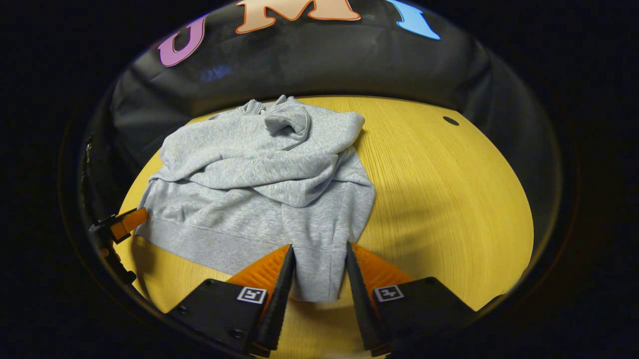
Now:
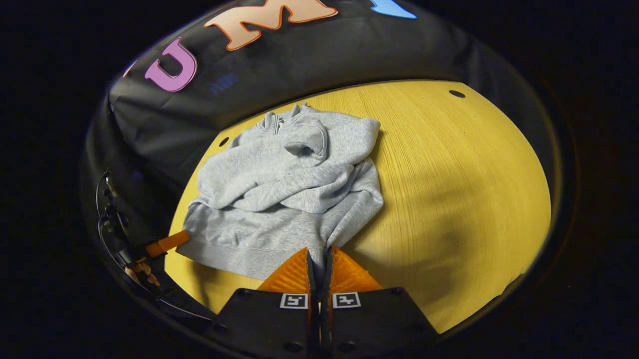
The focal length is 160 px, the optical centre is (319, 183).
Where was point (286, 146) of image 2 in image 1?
[267, 119]
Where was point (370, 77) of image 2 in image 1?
[361, 86]
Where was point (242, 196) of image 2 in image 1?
[203, 169]
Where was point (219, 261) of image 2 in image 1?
[163, 239]
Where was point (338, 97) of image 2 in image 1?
[326, 99]
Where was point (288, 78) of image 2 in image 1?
[284, 71]
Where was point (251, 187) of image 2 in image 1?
[214, 160]
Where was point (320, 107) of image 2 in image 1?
[305, 103]
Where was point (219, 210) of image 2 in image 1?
[174, 183]
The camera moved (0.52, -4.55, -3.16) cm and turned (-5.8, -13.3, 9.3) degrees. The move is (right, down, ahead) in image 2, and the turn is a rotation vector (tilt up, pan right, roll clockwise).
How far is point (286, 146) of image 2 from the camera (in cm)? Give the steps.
In image 1: (267, 119)
Lens distortion: too large to triangulate
Depth ~ 22.9 cm
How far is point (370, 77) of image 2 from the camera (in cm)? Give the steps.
In image 1: (361, 86)
Lens distortion: too large to triangulate
Depth ~ 37.4 cm
